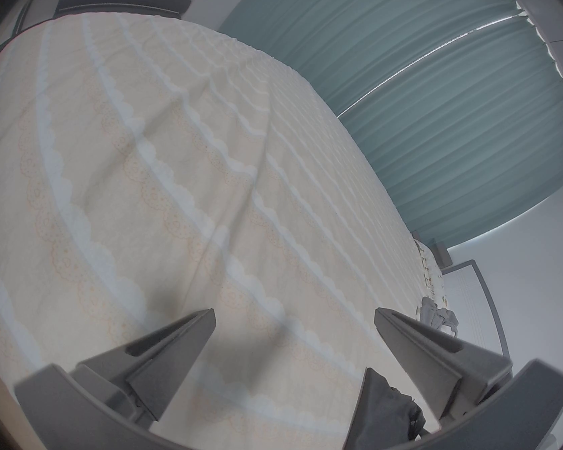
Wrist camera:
### Of the point at x=295, y=97 and the point at x=437, y=152, is the latter farther from the camera?
yes

### Distance of the point at x=437, y=152 relative to the point at x=234, y=252?
1710 mm

### Which is the more distant of the point at x=327, y=177 and the point at x=160, y=162?
the point at x=327, y=177

